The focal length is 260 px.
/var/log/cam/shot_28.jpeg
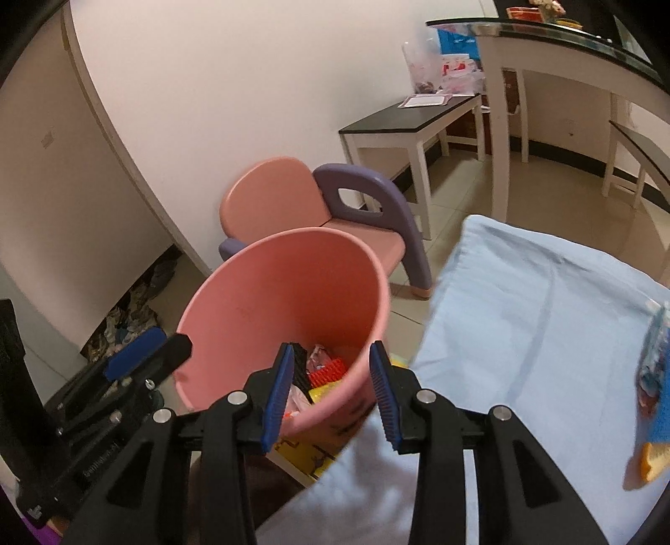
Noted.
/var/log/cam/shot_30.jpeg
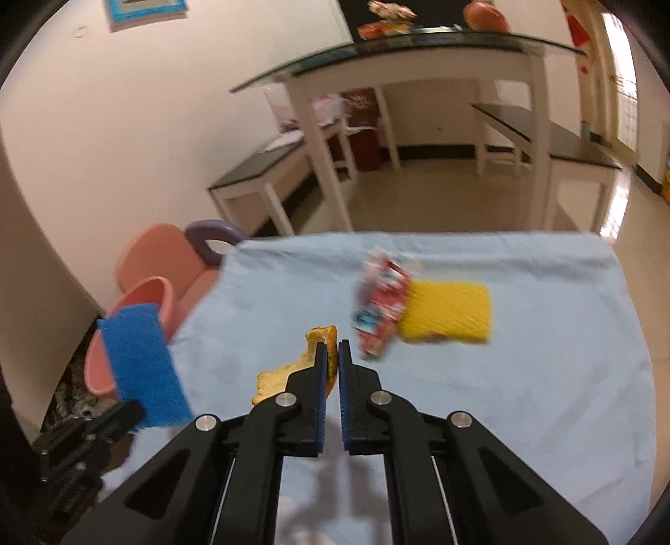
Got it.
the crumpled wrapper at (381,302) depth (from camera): 204 millimetres
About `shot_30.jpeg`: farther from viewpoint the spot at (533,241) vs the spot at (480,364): the spot at (533,241)
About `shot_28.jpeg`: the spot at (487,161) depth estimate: 1211 millimetres
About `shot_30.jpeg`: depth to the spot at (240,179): 868 millimetres
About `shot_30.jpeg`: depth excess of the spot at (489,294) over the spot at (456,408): 42 millimetres
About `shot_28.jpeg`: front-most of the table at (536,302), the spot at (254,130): the table at (536,302)
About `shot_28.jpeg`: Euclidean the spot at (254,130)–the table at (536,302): 741 millimetres
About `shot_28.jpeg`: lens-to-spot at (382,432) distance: 144 millimetres
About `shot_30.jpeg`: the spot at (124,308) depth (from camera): 132 millimetres
